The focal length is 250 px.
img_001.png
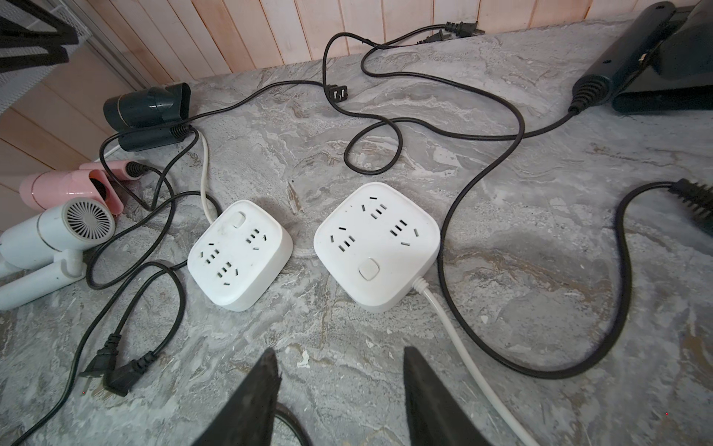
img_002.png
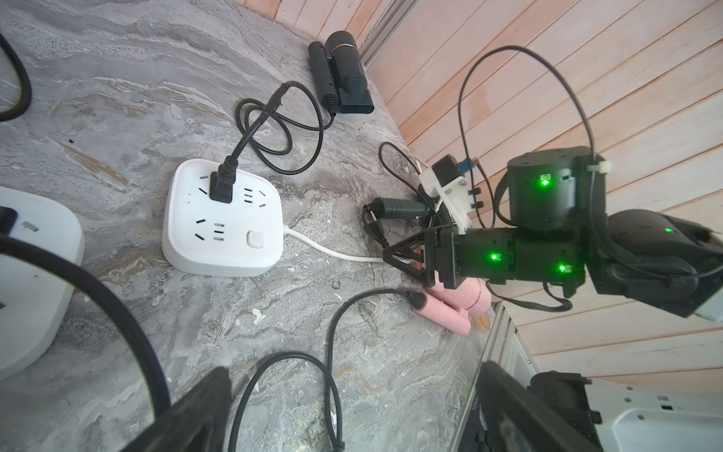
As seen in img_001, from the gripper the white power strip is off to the left.
